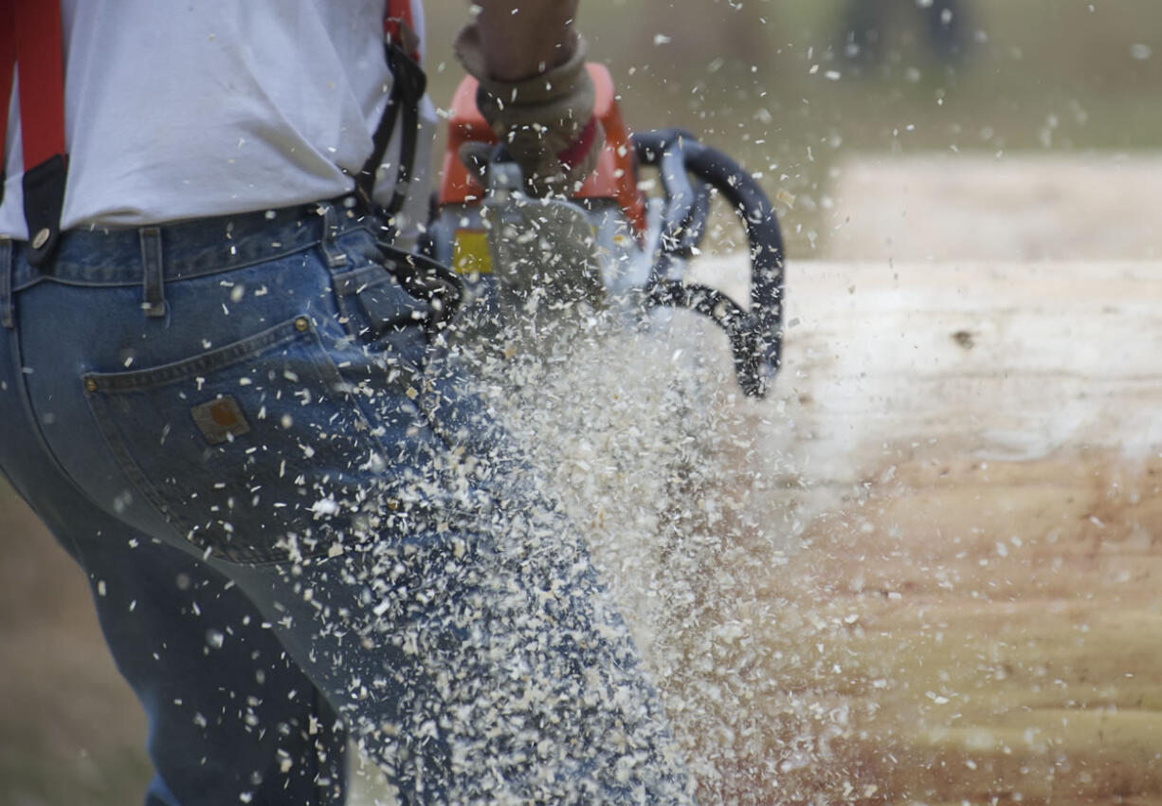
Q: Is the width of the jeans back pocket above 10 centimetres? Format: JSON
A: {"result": true}
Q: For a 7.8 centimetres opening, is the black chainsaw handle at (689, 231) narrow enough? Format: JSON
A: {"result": false}
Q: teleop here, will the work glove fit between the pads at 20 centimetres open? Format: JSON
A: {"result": true}
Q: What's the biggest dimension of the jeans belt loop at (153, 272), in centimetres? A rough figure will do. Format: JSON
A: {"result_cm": 6}
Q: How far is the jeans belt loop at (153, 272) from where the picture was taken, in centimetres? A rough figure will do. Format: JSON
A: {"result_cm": 100}
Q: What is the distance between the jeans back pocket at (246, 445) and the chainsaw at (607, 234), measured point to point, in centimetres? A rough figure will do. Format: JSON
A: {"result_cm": 41}
